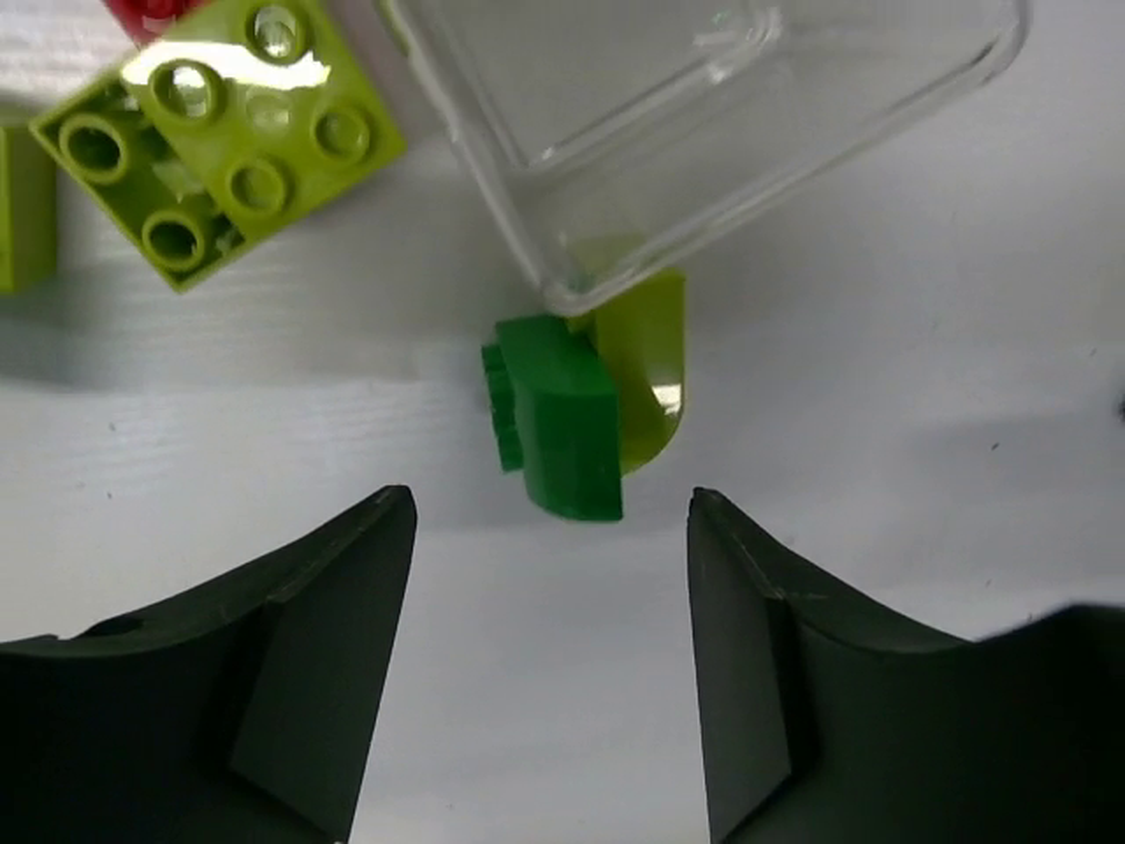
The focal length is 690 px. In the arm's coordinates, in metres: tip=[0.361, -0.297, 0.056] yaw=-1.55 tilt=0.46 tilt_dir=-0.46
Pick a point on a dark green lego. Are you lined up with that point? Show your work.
Dark green lego: at (552, 391)
Spot straight below the gripper: (532, 500)
Offset right in the picture ~ 0.004 m
Offset up in the picture ~ 0.027 m
Picture right, in the arm's axes = (cos(yaw), sin(yaw)) = (cos(-1.55), sin(-1.55)) = (0.021, -1.000)
Picture up, in the arm's axes = (-sin(yaw), cos(yaw)) = (1.000, 0.021)
Move = offset right * picture right + offset up * picture up = 0.004 * (0.021, -1.000) + 0.027 * (1.000, 0.021) = (0.027, -0.003) m
New position = tip + move = (0.361, -0.297) + (0.027, -0.003) = (0.388, -0.300) m
Length of the move = sqrt(0.027**2 + (-0.003)**2) = 0.027 m
Lined up (within 0.02 m)? 0.027 >= 0.02, so no
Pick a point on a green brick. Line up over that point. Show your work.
Green brick: at (243, 118)
Spot straight below the gripper: (532, 500)
Offset right in the picture ~ -0.045 m
Offset up in the picture ~ 0.077 m
Picture right, in the arm's axes = (cos(yaw), sin(yaw)) = (cos(-1.55), sin(-1.55)) = (0.021, -1.000)
Picture up, in the arm's axes = (-sin(yaw), cos(yaw)) = (1.000, 0.021)
Move = offset right * picture right + offset up * picture up = -0.045 * (0.021, -1.000) + 0.077 * (1.000, 0.021) = (0.076, 0.047) m
New position = tip + move = (0.361, -0.297) + (0.076, 0.047) = (0.437, -0.250) m
Length of the move = sqrt(0.076**2 + 0.047**2) = 0.089 m
Lined up before the move (within 0.02 m)? 0.089 >= 0.02, so no
